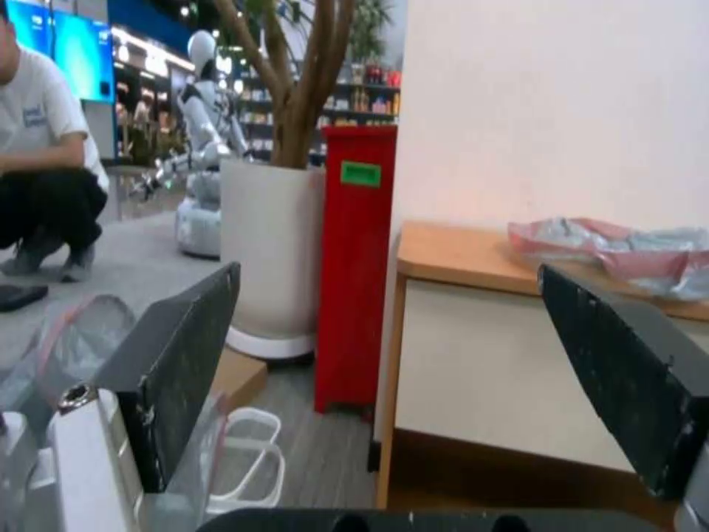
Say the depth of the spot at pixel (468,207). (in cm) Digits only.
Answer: 71.4
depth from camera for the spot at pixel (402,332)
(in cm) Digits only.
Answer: 43.2
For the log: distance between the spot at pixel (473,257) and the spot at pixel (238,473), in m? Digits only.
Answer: 0.599
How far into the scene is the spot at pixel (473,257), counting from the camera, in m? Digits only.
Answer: 0.458
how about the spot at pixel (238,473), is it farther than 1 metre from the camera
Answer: no
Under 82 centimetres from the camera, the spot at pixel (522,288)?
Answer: yes
